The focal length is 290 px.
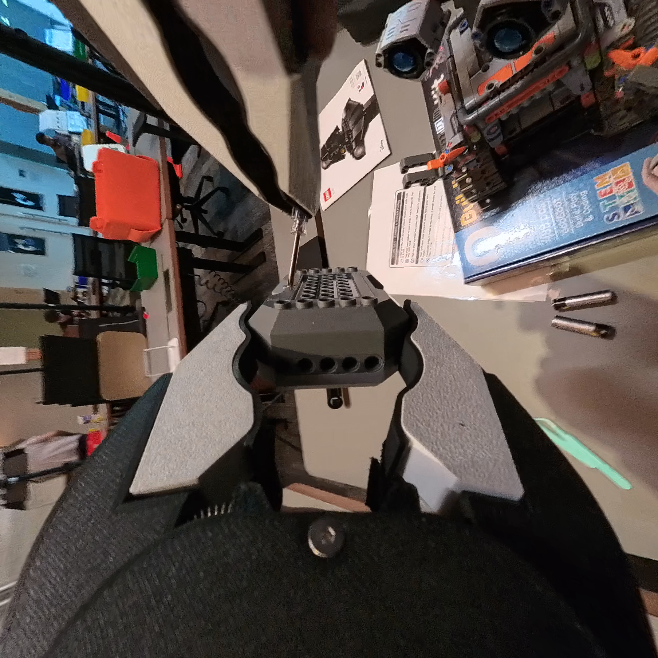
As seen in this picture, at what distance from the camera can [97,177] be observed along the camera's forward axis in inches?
65.30

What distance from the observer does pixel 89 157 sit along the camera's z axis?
1.875 meters

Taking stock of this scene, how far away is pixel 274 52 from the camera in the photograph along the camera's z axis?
0.268 ft

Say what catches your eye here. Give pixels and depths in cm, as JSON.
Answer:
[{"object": "dark grey studded brick box", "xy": [326, 324], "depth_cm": 10.3}, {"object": "white sheet", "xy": [410, 222], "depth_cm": 47.9}, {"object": "blue box", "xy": [570, 218], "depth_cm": 29.1}, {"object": "booklet", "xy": [352, 135], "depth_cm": 56.2}, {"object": "screwdriver", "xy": [295, 248], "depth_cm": 15.3}, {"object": "grey table", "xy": [547, 400], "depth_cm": 35.3}]

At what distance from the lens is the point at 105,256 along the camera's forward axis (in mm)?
3226

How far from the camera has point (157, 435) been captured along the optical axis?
70 mm

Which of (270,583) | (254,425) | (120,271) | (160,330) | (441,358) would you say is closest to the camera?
(270,583)

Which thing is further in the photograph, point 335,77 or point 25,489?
point 25,489

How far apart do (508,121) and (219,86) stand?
0.293m

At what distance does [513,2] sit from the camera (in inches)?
6.69

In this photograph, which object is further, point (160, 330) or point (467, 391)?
point (160, 330)

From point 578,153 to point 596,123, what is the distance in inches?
0.98

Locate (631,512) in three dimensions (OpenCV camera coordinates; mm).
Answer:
(315, 191, 302)

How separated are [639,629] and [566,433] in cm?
38.5

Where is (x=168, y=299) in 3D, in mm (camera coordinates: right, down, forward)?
(-938, -165, 1710)

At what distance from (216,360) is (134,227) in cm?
198.2

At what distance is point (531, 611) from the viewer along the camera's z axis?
41mm

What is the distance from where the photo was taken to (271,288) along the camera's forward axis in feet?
7.051
